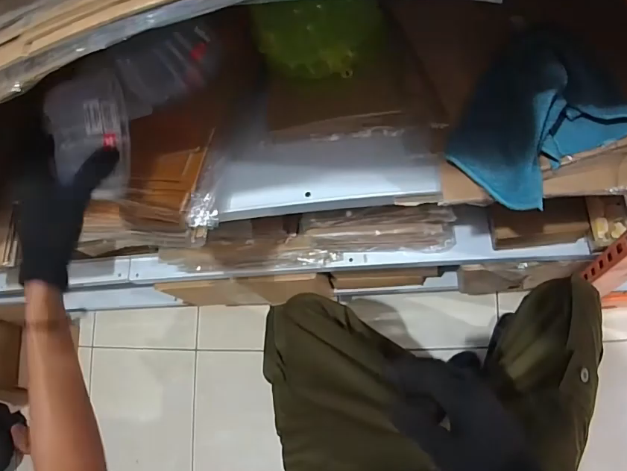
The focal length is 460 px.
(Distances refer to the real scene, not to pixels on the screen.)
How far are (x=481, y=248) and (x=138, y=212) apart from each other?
515 millimetres

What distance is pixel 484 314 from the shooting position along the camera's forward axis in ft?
3.37

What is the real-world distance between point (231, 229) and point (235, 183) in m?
0.20

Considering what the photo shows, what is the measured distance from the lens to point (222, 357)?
1.19 m

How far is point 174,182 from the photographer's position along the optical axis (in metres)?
0.53

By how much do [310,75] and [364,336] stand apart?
0.42 meters

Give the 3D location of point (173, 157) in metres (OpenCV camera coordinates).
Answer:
(-0.167, -0.097, 0.529)

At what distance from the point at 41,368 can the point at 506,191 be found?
45.2 centimetres

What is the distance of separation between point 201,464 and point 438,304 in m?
0.76

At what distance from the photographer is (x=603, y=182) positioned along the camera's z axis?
404 mm

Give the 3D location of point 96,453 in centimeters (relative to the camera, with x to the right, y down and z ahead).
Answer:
(-20.7, 20.3, 36.5)

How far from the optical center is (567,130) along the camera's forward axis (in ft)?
1.33

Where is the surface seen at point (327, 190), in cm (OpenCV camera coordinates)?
(1.6, -5.1, 52.0)

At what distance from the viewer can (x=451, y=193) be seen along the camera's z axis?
0.44 m

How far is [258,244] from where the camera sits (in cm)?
76.2

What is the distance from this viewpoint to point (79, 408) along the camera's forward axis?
1.169 ft

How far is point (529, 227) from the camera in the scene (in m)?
0.62
